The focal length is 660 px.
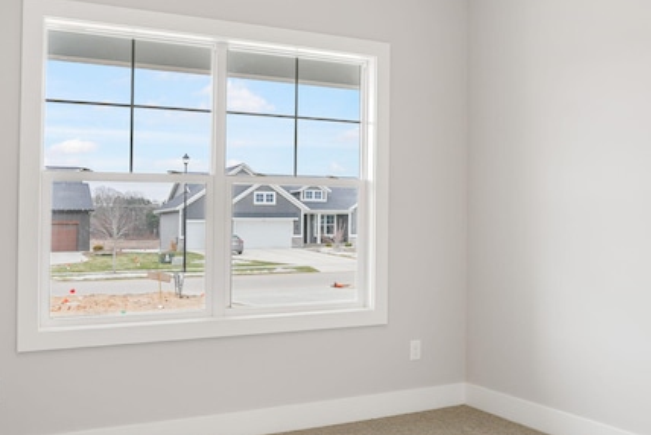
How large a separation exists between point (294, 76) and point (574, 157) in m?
1.70

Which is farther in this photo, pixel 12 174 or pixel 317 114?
pixel 317 114

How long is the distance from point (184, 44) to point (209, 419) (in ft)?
6.80

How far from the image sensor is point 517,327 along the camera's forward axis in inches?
159

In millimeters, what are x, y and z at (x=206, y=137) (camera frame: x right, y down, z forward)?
(-673, -450, 3810)

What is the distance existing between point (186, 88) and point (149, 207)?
69 centimetres

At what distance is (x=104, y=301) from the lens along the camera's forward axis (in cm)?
355

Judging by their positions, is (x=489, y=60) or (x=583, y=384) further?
(x=489, y=60)

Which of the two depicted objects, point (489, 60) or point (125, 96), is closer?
point (125, 96)

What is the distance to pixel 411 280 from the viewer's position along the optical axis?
14.0 feet

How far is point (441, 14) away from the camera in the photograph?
4430 millimetres

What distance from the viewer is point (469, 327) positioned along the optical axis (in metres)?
4.42

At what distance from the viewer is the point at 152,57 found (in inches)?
145

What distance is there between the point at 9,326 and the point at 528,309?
9.32ft

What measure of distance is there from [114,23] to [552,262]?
8.90ft

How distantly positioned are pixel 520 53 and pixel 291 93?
4.66ft

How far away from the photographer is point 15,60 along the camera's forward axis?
10.8ft

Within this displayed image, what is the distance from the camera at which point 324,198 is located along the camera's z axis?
13.6ft

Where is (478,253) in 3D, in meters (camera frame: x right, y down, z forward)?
(1.01, 0.24, 4.36)

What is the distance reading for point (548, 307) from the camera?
3.81 m

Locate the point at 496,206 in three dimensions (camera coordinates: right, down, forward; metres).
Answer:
(1.09, -0.07, 4.22)
